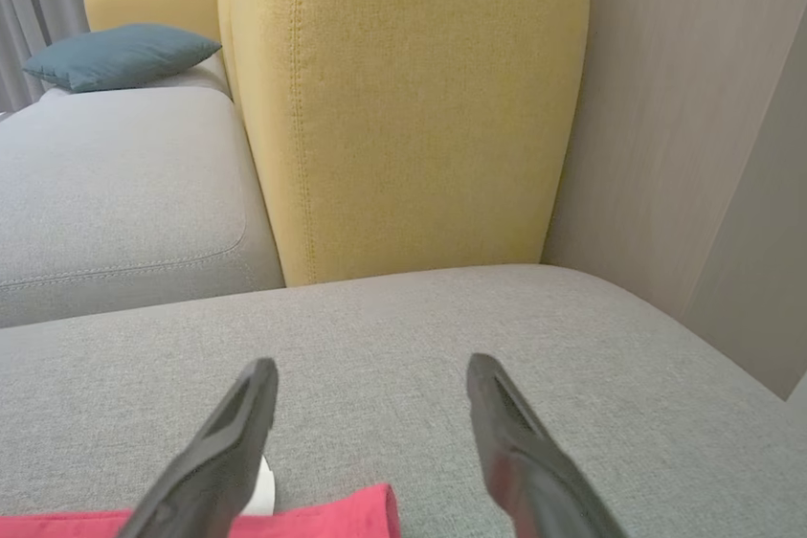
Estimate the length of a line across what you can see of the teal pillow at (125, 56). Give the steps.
Actual span ≈ 54.5 cm
Opposite edges: (33, 75), (208, 40)
Span in pixels = √((208 − 33)² + (75 − 40)²) = 178 px
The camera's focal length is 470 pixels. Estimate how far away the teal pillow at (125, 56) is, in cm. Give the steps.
Depth = focal length × actual span ÷ span in pixels = 470 × 54.5 ÷ 178 = 143.9 cm
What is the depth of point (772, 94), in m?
0.316
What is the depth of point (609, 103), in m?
0.452
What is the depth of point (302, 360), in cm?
29.4
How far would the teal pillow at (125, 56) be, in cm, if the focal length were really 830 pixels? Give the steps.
Depth = focal length × actual span ÷ span in pixels = 830 × 54.5 ÷ 178 = 254.1 cm
